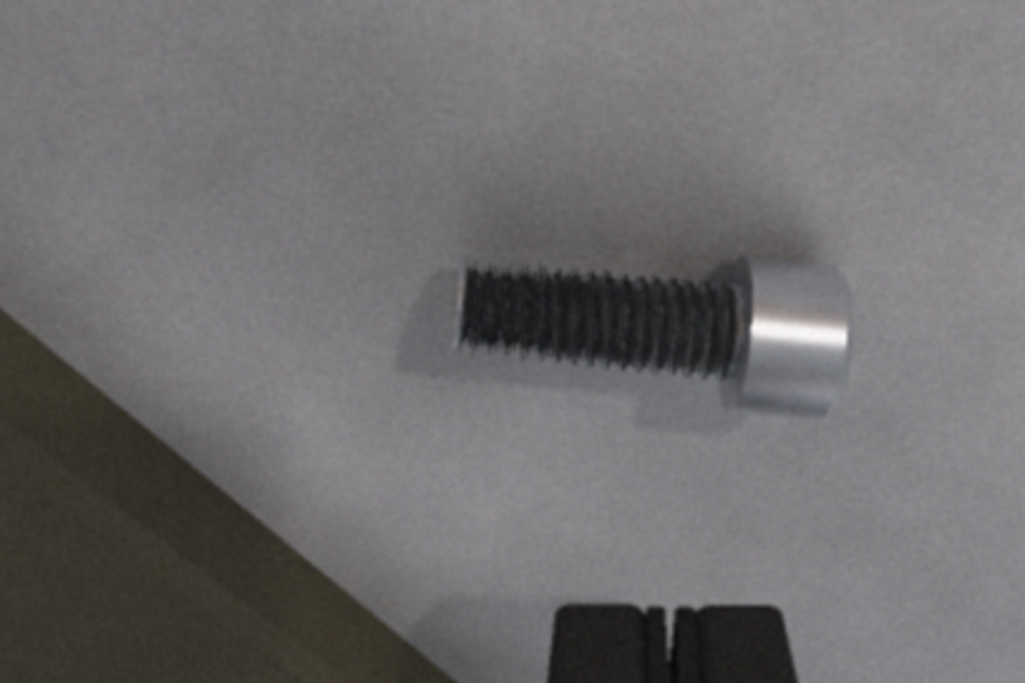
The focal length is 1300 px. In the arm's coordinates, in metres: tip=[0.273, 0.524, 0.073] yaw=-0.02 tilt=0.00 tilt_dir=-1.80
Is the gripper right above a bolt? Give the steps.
Bolt: at (721, 331)
Where the gripper would land: (654, 469)
Gap right in the picture ≈ 0.004 m
Gap up in the picture ≈ 0.031 m
Picture right, in the arm's axes = (cos(yaw), sin(yaw)) = (cos(-0.02), sin(-0.02)) = (1.000, -0.020)
Picture up, in the arm's axes = (-sin(yaw), cos(yaw)) = (0.020, 1.000)
Move = gap right × picture right + gap up × picture up = 0.004 × (1.000, -0.020) + 0.031 × (0.020, 1.000) = (0.005, 0.031) m
Target = tip + move = (0.273, 0.524) + (0.005, 0.031) = (0.278, 0.555) m
Length of the move = √(0.005² + 0.031²) = 0.031 m
Lined up (within 0.02 m)? 0.031 ≥ 0.02, so no
